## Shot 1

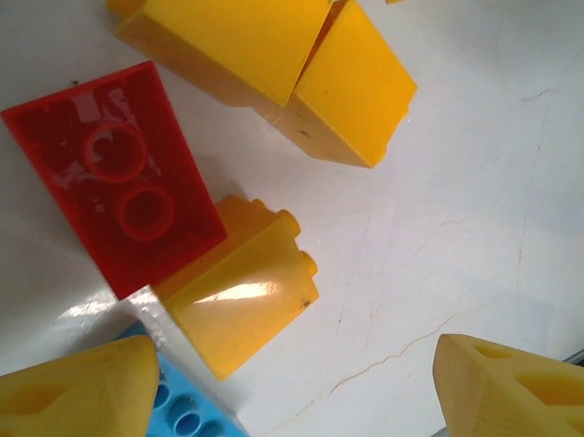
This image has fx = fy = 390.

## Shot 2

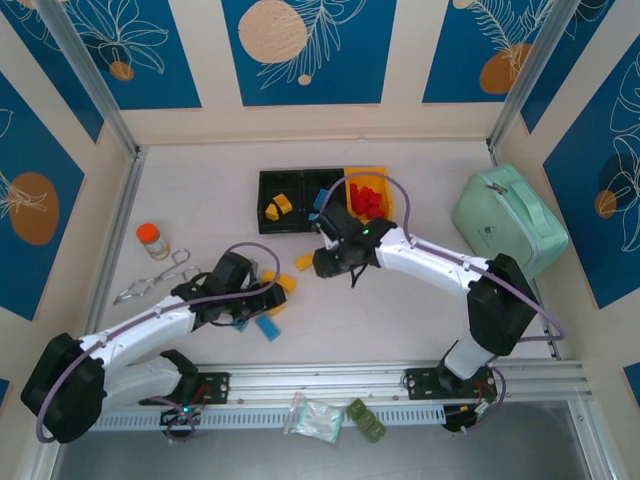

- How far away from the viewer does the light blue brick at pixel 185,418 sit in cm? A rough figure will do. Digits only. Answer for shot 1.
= 12
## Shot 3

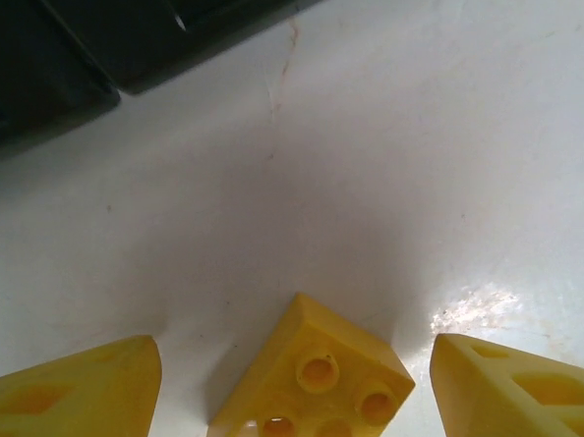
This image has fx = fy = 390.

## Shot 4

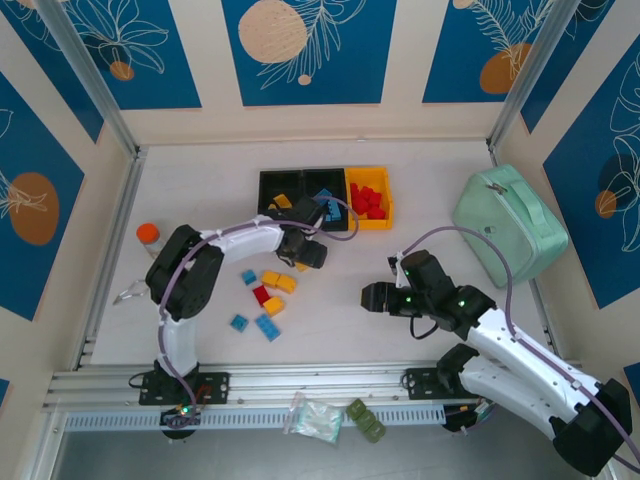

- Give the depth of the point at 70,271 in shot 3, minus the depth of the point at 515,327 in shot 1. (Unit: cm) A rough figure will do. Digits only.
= -19
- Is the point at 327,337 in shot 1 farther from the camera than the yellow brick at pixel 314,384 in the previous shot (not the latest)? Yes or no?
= Yes
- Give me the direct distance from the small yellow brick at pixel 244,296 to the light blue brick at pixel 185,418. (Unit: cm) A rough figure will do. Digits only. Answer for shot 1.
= 5
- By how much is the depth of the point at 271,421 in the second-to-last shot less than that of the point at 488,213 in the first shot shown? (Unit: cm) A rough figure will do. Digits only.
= 14
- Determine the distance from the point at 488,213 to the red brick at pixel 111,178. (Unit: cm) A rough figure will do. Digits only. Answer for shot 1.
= 21
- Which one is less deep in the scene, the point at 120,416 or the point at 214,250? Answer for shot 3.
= point at 120,416
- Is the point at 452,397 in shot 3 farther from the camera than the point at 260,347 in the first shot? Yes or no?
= No
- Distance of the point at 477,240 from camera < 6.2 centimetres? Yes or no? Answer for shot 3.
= No
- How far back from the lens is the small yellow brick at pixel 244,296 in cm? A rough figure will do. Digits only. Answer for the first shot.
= 10
